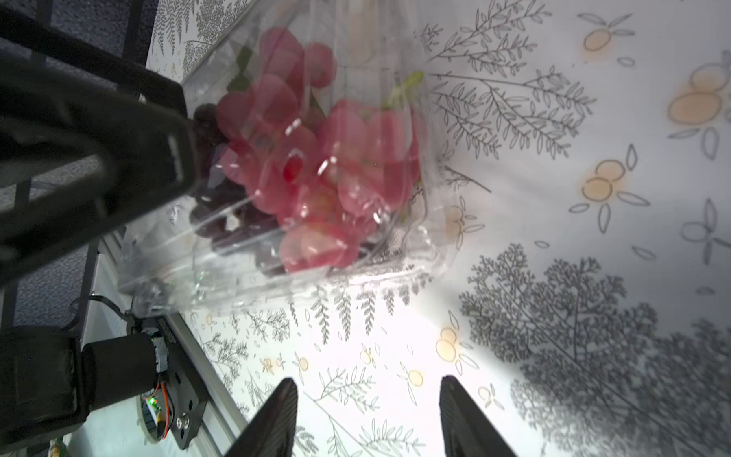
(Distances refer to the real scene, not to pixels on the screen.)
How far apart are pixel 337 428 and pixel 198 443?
0.630 ft

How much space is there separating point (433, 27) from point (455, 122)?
2.19 inches

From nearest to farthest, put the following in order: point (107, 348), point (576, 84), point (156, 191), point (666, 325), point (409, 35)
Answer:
1. point (156, 191)
2. point (666, 325)
3. point (576, 84)
4. point (409, 35)
5. point (107, 348)

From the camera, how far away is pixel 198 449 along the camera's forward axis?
265mm

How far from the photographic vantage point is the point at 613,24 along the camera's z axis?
0.377 feet

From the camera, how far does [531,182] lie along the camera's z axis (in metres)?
0.127

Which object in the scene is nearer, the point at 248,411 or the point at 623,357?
the point at 623,357

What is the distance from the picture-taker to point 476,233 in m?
0.138

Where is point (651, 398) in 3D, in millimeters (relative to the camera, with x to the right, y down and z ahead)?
(106, 59, 100)

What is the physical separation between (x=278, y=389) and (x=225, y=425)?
9.02 inches

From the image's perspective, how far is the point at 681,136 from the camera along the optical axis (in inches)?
4.00

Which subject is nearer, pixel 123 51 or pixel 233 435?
pixel 233 435

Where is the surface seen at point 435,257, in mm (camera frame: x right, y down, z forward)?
(38, 15, 149)

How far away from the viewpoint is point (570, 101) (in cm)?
12.1

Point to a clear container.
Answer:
[308,268]

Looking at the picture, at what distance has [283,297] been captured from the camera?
211mm

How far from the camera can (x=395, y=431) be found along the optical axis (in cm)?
15.5

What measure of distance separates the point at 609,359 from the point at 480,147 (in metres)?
0.100
